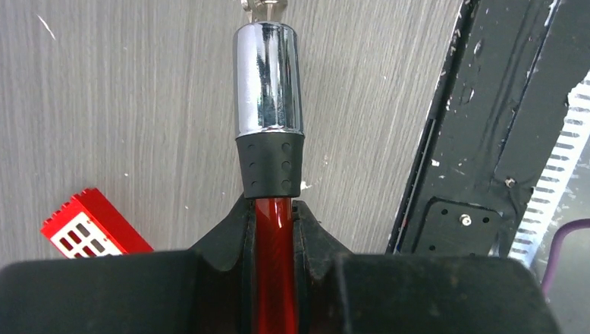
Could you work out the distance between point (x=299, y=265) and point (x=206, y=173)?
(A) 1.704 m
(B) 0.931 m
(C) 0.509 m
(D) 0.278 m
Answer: D
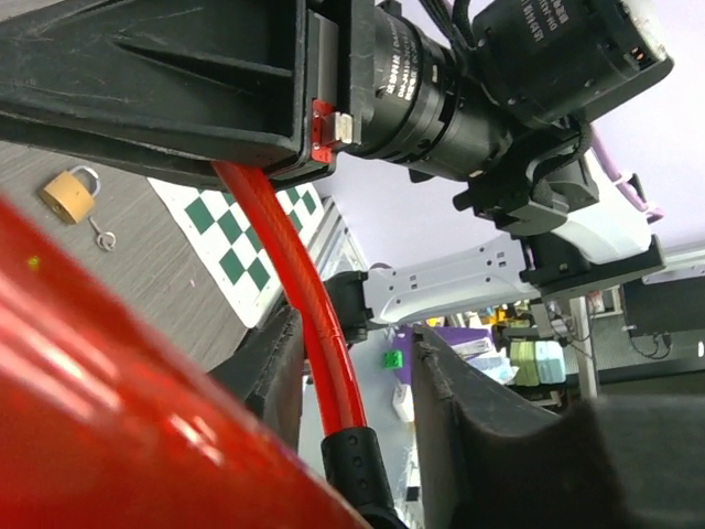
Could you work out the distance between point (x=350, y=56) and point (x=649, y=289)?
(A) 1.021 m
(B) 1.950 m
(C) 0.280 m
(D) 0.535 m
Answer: A
